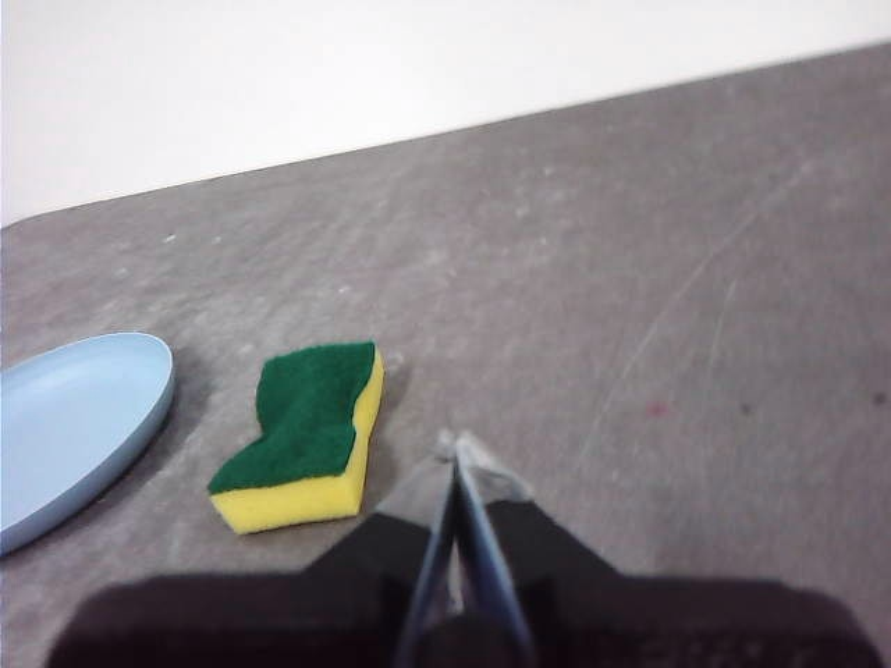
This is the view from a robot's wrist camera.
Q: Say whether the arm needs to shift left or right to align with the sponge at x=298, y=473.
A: left
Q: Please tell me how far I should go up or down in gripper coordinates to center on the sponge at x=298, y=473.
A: down: 8.5 cm
